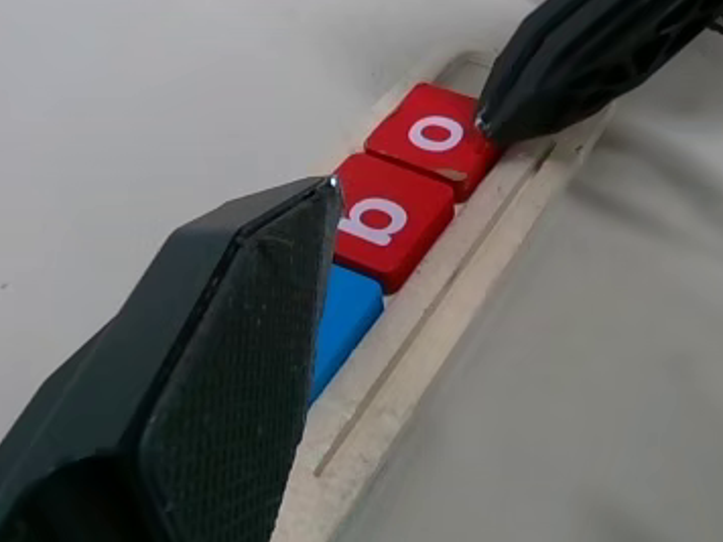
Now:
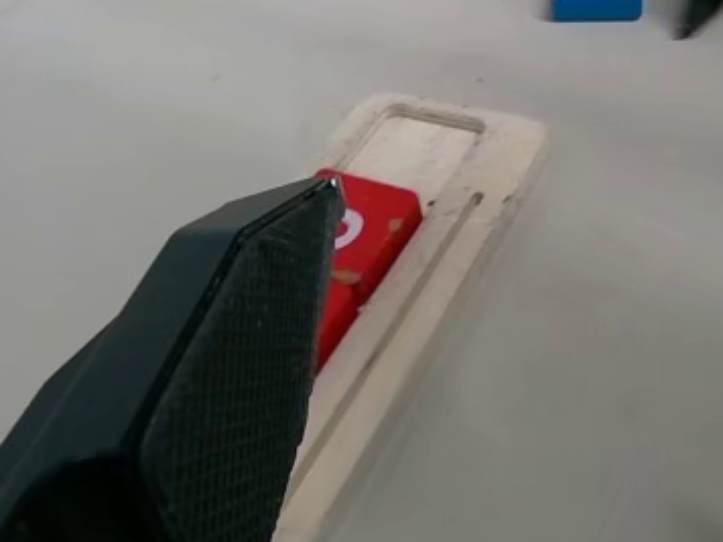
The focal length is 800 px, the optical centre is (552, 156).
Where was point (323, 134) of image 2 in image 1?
[395, 77]
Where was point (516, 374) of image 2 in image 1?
[575, 321]
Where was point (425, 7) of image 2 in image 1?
out of view
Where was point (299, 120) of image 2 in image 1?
[371, 62]
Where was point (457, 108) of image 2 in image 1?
hidden
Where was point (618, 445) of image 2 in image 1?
[668, 396]
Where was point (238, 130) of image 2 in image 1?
[312, 63]
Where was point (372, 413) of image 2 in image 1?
[439, 337]
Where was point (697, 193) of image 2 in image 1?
out of view
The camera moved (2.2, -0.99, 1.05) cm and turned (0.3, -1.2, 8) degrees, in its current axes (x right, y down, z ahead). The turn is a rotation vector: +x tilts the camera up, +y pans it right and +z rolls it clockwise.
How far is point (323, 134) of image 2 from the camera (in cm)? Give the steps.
Match in image 1: (395, 77)
Lens distortion: small
Corrected for the turn = (395, 77) rotated by (-0.3, 1.2, -8) degrees = (403, 103)
Parallax in x = 403 − 323 = 80 px
Pixels from centre = 403 − 552 = -149 px
Depth = (focal length × move right − pixels from centre × move ahead) / parallax = (800 × 2.2 − (-149) × 1.05) / 80 = (1760 − (-156.45)) / 80 = 1916.45 / 80 = 24.0 cm
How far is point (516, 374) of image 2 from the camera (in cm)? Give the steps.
Match in image 1: (575, 321)
Lens distortion: small
Corrected for the turn = (575, 321) rotated by (-0.3, 1.2, -8) degrees = (615, 320)
Parallax in x = 615 − 516 = 99 px
Pixels from centre = 615 − 552 = 63 px
Depth = (focal length × move right − pixels from centre × move ahead) / parallax = (800 × 2.2 − 63 × 1.05) / 99 = (1760 − 66.15) / 99 = 1693.85 / 99 = 17.1 cm
